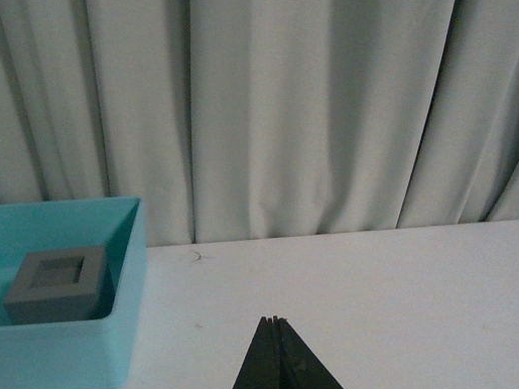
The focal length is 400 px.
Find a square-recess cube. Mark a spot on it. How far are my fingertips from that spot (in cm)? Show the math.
Where the fingertips would meet: at (255, 326), depth ≈ 10.0 cm
Square-recess cube: at (63, 284), depth ≈ 41.9 cm
Ahead = object depth - fingertip depth = 41.9 - 10.0 = 31.9 cm
Right of the fingertips ≈ -17.6 cm
Down from the fingertips ≈ 2.8 cm
Distance = sqrt(ahead^2 + right^2 + down^2) = sqrt(31.9^2 + (-17.6)^2 + 2.8^2) = 36.5 cm
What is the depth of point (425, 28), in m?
0.453
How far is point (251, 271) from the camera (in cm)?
56.2
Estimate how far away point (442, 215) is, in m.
0.630
